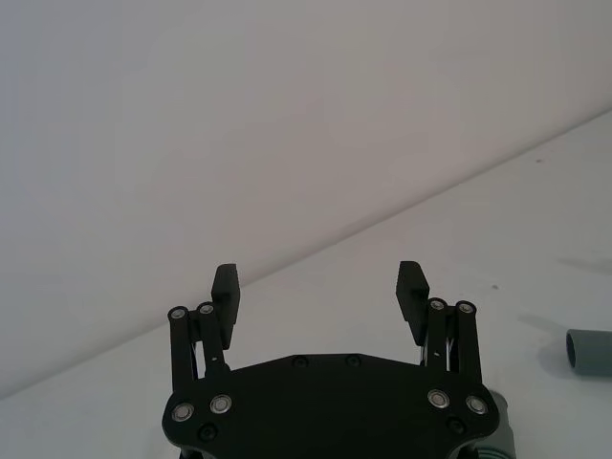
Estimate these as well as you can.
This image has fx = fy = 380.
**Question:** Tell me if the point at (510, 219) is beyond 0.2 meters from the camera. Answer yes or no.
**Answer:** yes

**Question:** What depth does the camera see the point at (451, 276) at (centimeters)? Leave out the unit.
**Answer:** 32.3

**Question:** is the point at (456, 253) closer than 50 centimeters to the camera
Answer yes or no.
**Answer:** yes

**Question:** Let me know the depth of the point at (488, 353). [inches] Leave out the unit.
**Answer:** 10.0

